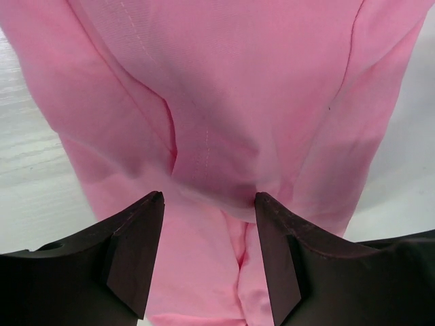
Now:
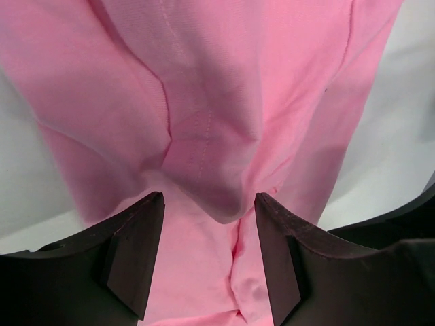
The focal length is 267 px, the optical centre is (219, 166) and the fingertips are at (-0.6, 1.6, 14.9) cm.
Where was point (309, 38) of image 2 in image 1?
[305, 59]
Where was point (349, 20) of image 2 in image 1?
[350, 40]
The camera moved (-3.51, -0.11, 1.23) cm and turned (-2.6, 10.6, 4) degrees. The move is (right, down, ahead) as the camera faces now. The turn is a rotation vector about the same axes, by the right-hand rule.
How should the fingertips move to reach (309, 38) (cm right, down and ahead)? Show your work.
In image 1: (305, 59)
Lens distortion: small
With the camera's turn undone = (305, 59) rotated by (2.6, -10.6, -4) degrees = (246, 45)
Parallax in x = 246 − 309 = -63 px
Pixels from centre = 246 − 219 = 27 px
Depth = (focal length × move right − pixels from centre × move ahead) / parallax = (267 × (-3.51) − 27 × 1.23) / (-63) = (-937.17 − 33.21) / (-63) = -970.38 / (-63) = 15.4 cm
Right of the camera ≈ 5.3 cm
Down from the camera ≈ -7.5 cm
From the fingertips = (right, down, depth) − fingertips = (5.3, -7.5, 15.4) − (-0.6, 1.6, 14.9) = (5.9, -9.1, 0.5) cm
Between the fingers? no
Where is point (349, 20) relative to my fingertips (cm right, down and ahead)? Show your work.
In image 1: (350, 40)
Lens distortion: small
With the camera's turn undone = (350, 40) rotated by (2.6, -10.6, -4) degrees = (287, 27)
Parallax in x = 287 − 349 = -62 px
Pixels from centre = 287 − 219 = 68 px
Depth = (focal length × move right − pixels from centre × move ahead) / parallax = (267 × (-3.51) − 68 × 1.23) / (-62) = (-937.17 − 83.64) / (-62) = -1020.81 / (-62) = 16.5 cm
Right of the camera ≈ 8.2 cm
Down from the camera ≈ -9.2 cm
From the fingertips = (right, down, depth) − fingertips = (8.2, -9.2, 16.5) − (-0.6, 1.6, 14.9) = (8.8, -10.8, 1.6) cm
Between the fingers? no
